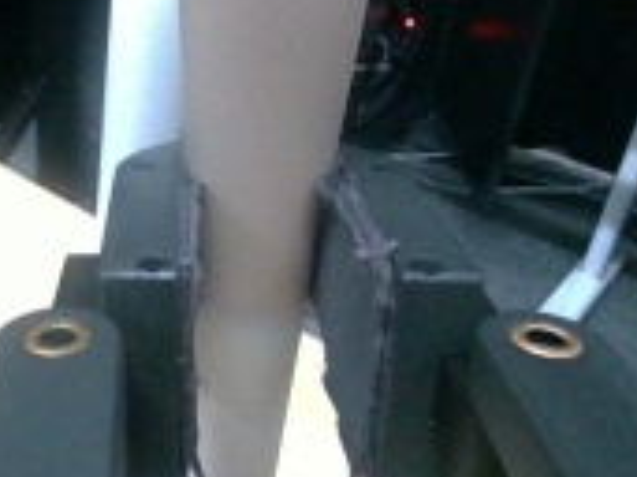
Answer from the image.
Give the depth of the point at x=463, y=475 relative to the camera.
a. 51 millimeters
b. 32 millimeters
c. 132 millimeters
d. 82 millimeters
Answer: d
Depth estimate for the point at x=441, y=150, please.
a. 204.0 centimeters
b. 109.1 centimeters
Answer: a
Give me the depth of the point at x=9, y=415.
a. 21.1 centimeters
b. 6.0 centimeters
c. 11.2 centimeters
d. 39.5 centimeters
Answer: b
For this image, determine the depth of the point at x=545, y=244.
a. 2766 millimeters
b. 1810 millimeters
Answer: b
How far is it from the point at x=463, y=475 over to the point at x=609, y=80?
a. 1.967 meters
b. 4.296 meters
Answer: a
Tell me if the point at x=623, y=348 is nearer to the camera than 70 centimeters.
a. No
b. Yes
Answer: a
